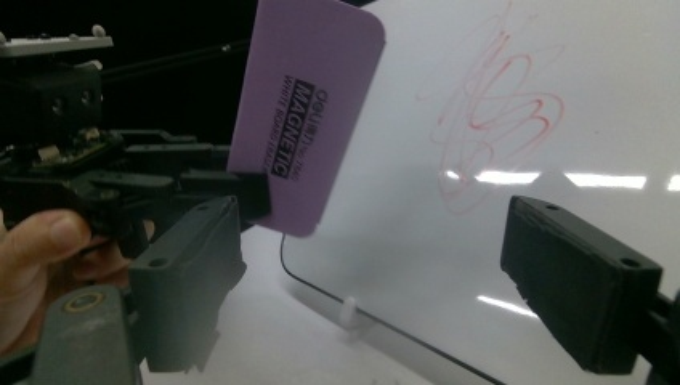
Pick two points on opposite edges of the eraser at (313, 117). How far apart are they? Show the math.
Real size ≈ 5.0 cm
Edge pixels: (240, 103), (355, 125)
Size in the image = √((355 - 240)² + (125 - 103)²) = 117 px
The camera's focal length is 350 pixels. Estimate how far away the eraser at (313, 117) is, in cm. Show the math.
Distance from the camera = focal length × real size / size in the image = 350 × 5.0 / 117 = 15.0 cm
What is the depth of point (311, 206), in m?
0.165
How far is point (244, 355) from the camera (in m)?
0.305
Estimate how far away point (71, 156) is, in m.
0.175
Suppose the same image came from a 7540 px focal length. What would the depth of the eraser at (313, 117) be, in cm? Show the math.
Distance from the camera = focal length × real size / size in the image = 7540 × 5.0 / 117 = 322.2 cm
